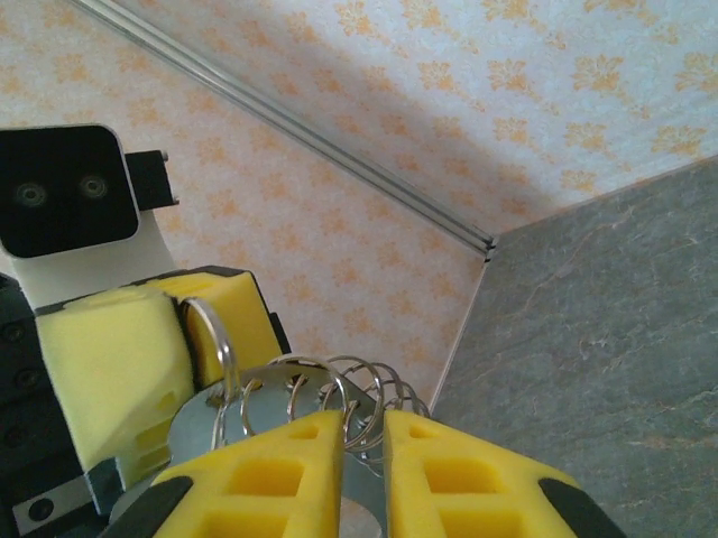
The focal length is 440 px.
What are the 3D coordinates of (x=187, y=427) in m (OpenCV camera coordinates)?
(-0.040, 0.037, 0.098)

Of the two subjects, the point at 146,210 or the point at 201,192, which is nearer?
the point at 146,210

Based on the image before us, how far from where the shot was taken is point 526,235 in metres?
0.731

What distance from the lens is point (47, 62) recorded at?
0.682m

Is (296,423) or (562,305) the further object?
(562,305)

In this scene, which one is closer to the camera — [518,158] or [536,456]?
[536,456]

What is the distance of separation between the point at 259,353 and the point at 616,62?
0.482m

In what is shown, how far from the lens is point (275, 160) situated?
2.561 feet

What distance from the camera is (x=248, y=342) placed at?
10.2 centimetres

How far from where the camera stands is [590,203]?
62.0 cm

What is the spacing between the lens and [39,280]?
149 millimetres

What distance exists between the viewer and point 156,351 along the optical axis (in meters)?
0.087

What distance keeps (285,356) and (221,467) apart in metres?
0.045

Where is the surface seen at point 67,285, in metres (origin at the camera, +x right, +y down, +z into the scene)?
(-0.105, 0.007, 0.155)

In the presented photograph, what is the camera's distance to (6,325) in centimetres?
13.3

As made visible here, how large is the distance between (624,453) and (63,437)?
17.04 inches

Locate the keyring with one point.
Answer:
[350, 392]

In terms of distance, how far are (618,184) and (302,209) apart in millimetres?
495
